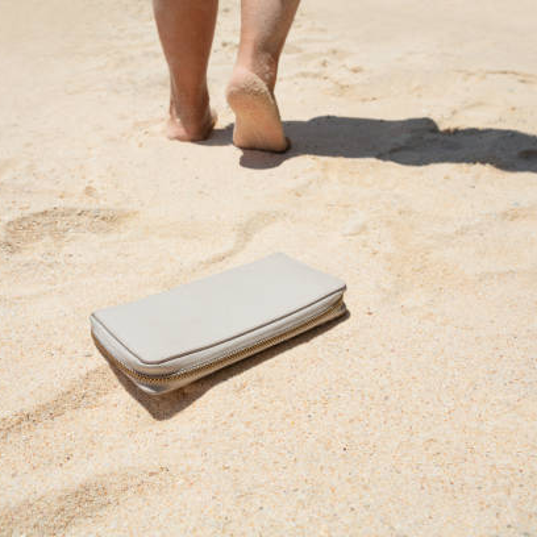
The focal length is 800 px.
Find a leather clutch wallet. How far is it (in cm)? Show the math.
Position in the image: (215, 320)
Edge pixels: (102, 352), (344, 283)
Size in the image = √((344 − 102)² + (352 − 283)²) = 252 px
Real size ≈ 18.0 cm
Distance = focal length × real size / size in the image = 800 × 18.0 / 252 = 57.1 cm
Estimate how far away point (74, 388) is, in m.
0.556
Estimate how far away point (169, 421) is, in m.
0.532
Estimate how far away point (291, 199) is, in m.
0.774
